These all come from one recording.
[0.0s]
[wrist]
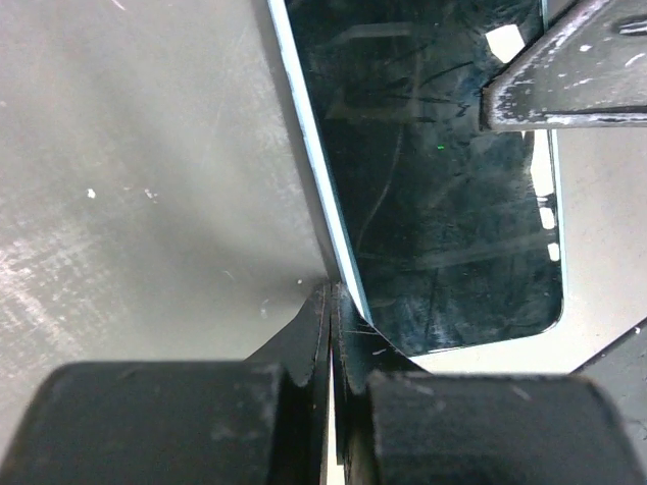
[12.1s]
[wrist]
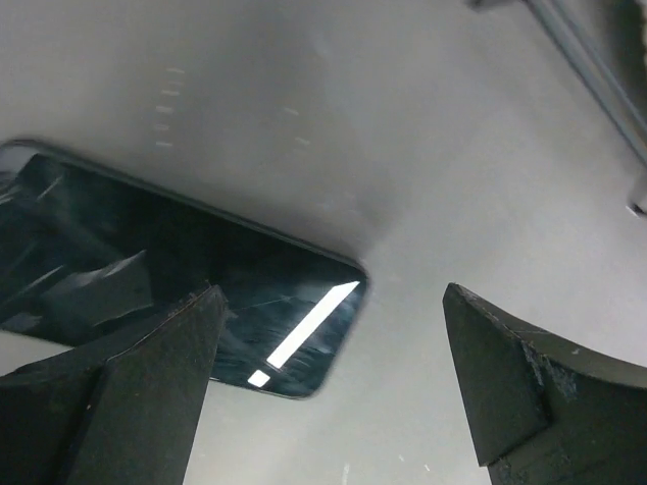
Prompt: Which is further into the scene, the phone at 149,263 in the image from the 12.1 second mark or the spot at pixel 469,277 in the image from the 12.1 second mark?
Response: the spot at pixel 469,277 in the image from the 12.1 second mark

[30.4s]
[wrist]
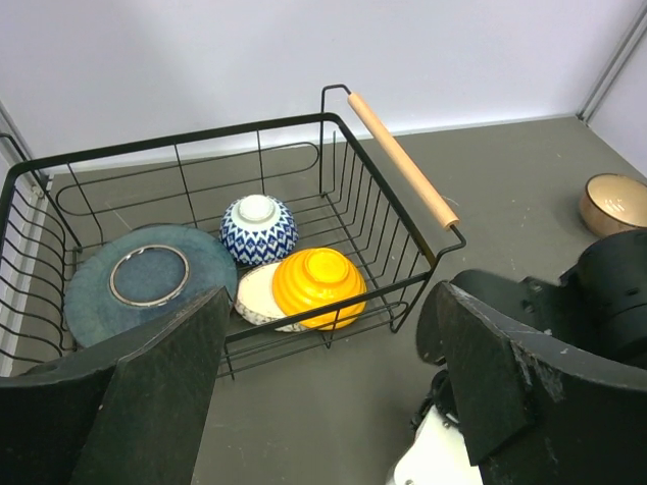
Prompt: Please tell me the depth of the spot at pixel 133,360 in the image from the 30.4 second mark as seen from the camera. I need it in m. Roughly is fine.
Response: approximately 0.08m

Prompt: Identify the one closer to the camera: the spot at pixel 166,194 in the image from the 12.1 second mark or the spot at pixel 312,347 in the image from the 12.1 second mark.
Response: the spot at pixel 166,194 in the image from the 12.1 second mark

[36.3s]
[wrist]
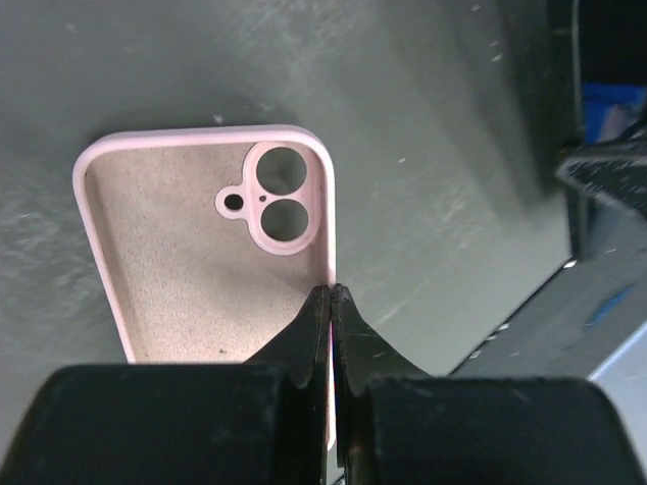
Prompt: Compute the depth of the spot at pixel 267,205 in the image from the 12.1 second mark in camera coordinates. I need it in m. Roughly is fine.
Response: approximately 0.16m

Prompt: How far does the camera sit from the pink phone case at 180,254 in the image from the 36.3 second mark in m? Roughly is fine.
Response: approximately 0.14m

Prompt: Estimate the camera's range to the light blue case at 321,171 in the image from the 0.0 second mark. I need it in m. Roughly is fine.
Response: approximately 0.14m

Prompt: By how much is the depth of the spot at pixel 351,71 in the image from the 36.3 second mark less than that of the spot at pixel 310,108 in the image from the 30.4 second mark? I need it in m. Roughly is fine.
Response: 0.63m

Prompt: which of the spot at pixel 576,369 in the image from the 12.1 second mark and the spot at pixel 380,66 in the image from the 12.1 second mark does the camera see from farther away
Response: the spot at pixel 380,66 in the image from the 12.1 second mark

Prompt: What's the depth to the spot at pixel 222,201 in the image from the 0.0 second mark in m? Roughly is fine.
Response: approximately 0.13m

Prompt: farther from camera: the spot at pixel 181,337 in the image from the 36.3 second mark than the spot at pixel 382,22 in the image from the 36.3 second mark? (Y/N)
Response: Y

